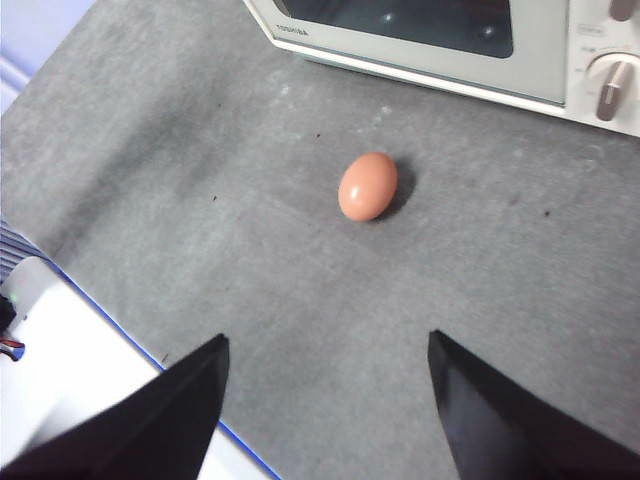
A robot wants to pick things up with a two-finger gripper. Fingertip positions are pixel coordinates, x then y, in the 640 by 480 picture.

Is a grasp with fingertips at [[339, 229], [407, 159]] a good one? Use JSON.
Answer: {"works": true}

